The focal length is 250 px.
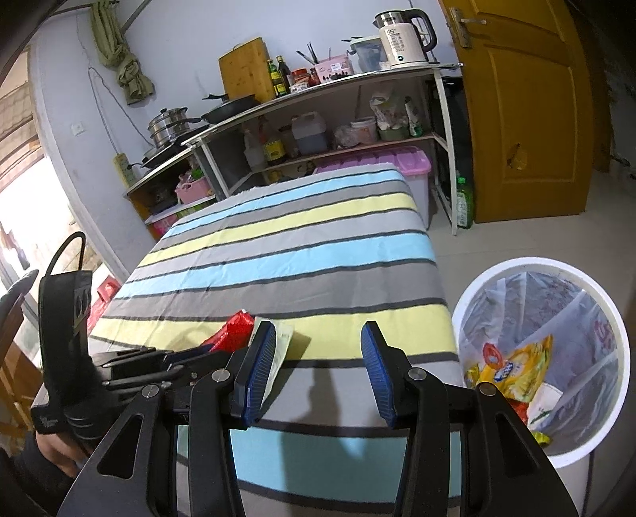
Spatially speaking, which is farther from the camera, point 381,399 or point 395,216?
point 395,216

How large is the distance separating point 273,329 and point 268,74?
1.328 m

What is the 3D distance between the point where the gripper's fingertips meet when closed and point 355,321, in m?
0.072

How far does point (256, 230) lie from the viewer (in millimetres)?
381

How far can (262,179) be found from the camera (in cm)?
133.6

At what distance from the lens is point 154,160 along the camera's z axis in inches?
39.32

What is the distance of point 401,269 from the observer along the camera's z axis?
0.222 meters

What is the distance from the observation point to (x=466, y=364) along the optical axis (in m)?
0.242

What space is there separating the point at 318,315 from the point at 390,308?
6.3 cm

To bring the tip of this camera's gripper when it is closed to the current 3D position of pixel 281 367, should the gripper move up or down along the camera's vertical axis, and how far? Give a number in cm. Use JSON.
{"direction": "down", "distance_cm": 4.2}

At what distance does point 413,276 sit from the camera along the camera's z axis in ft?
0.692

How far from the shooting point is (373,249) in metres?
0.256

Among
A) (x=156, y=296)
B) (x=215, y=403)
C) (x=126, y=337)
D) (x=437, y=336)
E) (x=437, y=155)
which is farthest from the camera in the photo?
(x=437, y=155)

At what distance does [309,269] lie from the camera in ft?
0.867

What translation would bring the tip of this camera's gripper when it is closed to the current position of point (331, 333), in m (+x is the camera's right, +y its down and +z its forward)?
(0.011, 0.016, 0.064)

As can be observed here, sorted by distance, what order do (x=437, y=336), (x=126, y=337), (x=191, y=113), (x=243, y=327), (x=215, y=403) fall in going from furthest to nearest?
1. (x=191, y=113)
2. (x=126, y=337)
3. (x=243, y=327)
4. (x=437, y=336)
5. (x=215, y=403)

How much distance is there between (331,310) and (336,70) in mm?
991

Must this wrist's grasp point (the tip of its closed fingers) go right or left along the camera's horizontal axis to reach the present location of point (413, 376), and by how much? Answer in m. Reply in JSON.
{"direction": "right", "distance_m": 0.033}

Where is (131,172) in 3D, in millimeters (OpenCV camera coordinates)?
(-1134, -587, 1099)

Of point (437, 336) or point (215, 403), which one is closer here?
point (215, 403)

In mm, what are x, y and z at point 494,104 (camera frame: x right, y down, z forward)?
(689, -630, 594)

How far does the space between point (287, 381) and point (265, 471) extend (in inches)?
2.84

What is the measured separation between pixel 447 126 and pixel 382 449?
0.929m

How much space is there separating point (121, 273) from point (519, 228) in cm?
220.5

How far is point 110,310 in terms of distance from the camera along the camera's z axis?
36.1 centimetres

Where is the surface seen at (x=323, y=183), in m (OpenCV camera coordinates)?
(0.014, -0.156, 0.439)

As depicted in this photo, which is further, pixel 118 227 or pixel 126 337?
pixel 118 227
